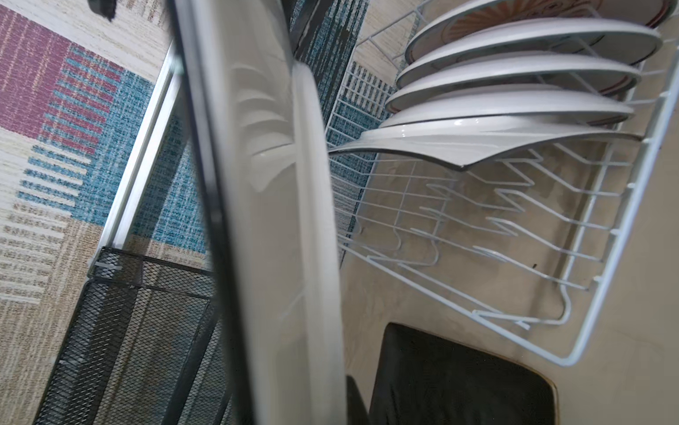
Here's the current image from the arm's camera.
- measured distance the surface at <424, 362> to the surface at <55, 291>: 51.1 cm.
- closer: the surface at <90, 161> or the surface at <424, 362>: The surface at <424, 362>.
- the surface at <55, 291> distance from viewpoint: 39.6 cm.
